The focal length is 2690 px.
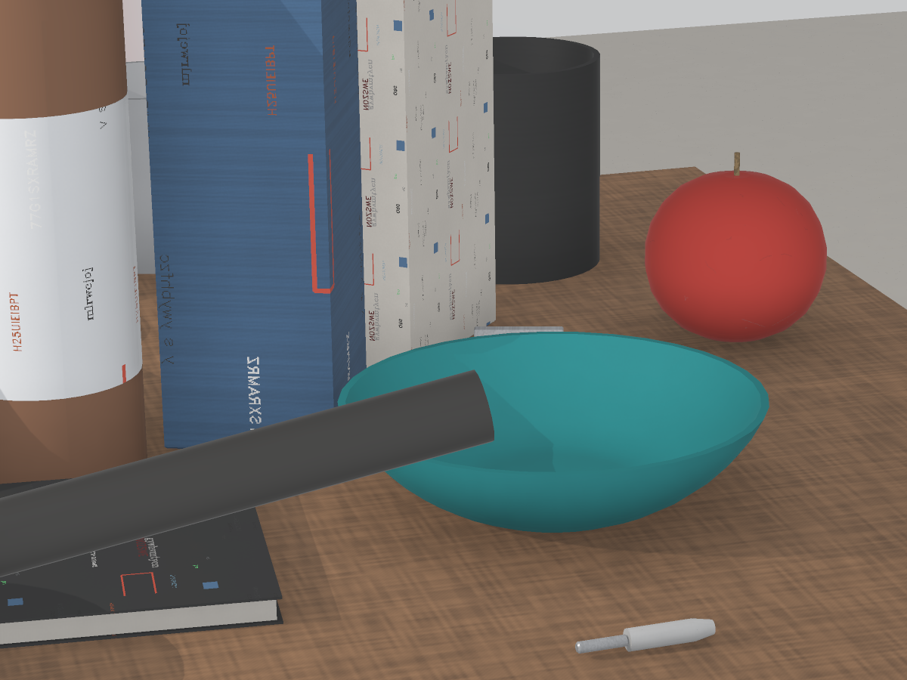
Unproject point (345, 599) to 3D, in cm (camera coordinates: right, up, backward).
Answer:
(-3.8, -9.1, -94.2)

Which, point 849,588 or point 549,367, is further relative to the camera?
point 549,367

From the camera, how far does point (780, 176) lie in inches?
186.65

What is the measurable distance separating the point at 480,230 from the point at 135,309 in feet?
0.71

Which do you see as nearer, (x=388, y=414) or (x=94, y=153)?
(x=388, y=414)

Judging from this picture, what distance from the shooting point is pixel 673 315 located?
3.923ft

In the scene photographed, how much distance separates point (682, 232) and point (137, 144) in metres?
0.28

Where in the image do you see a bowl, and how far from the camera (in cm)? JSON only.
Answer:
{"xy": [577, 426], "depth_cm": 107.8}

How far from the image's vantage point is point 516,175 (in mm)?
1280

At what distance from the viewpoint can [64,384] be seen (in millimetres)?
1026

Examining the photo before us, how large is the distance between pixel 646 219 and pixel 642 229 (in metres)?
0.02

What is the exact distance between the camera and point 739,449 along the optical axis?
0.98 metres

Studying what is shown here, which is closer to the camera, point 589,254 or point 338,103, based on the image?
point 338,103

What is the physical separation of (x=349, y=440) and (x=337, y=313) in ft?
1.00

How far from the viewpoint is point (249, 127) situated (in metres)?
1.04

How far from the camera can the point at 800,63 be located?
5617 mm

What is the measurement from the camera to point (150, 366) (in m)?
1.19

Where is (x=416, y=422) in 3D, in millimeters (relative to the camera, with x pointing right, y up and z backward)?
(-11, -24, -774)
